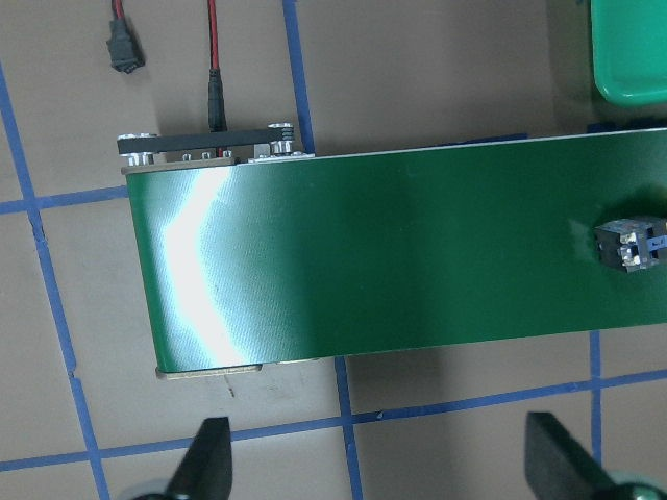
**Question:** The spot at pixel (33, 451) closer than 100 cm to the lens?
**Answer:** yes

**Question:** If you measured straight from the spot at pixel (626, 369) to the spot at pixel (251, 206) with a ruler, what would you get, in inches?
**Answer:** 15.1 in

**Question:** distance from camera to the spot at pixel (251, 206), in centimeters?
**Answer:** 34.1 cm

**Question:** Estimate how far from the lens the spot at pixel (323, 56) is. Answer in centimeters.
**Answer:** 39.3 cm

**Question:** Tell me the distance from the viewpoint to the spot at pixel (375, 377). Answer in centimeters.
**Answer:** 45.1 cm

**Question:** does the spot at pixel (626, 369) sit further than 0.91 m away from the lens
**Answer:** no

